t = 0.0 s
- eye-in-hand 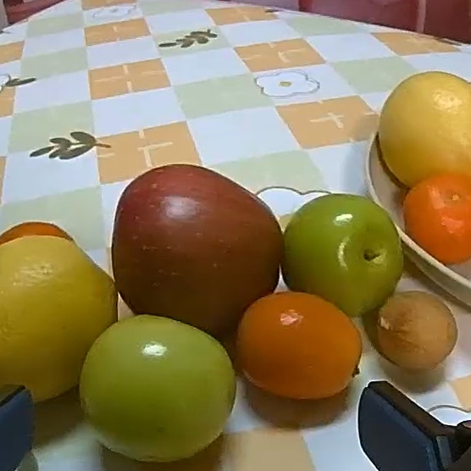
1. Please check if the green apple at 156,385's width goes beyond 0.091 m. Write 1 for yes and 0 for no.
0
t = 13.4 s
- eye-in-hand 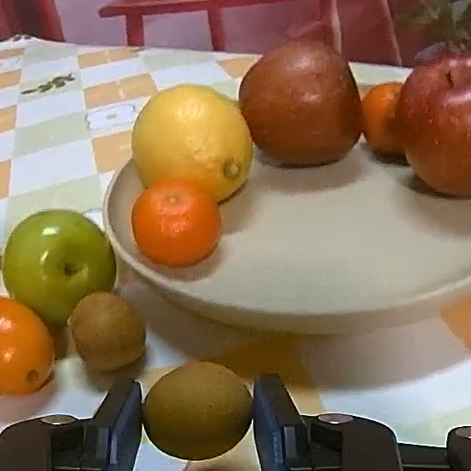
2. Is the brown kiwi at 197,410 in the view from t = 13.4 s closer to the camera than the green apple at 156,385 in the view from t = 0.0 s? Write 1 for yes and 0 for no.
1
